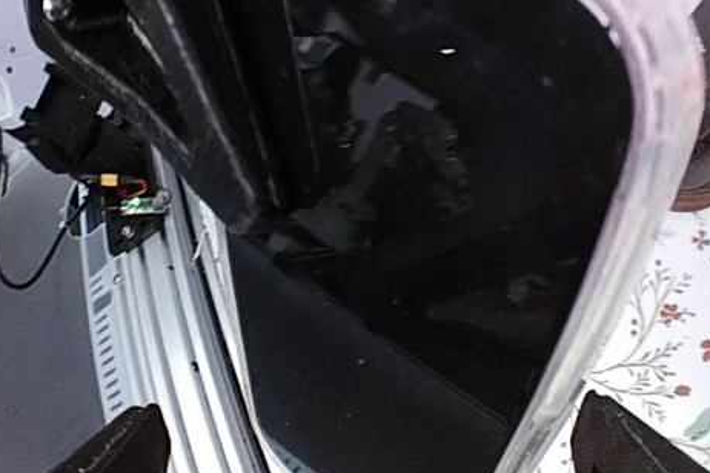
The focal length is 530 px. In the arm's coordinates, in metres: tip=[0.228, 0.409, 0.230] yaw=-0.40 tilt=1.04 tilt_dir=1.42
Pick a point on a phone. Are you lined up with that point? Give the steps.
Phone: at (477, 80)
Where the gripper would land if it went straight down: (518, 438)
Error right in the image: about 0.037 m, after correcting for the viewing angle (in raw pixels, the point is left of the landing spot)
Error up in the image: about 0.032 m
Image right, in the arm's axes = (cos(yaw), sin(yaw)) = (cos(-0.40), sin(-0.40)) = (0.921, -0.389)
Image up, in the arm's axes = (-sin(yaw), cos(yaw)) = (0.389, 0.921)
Move = error right * image right + error up * image up = 0.037 * (0.921, -0.389) + 0.032 * (0.389, 0.921) = (0.047, 0.015) m
New position = tip + move = (0.228, 0.409) + (0.047, 0.015) = (0.275, 0.424) m
Length of the move = sqrt(0.047^2 + 0.015^2) = 0.049 m
Lined up (within 0.02 m)? 0.049 >= 0.02, so no
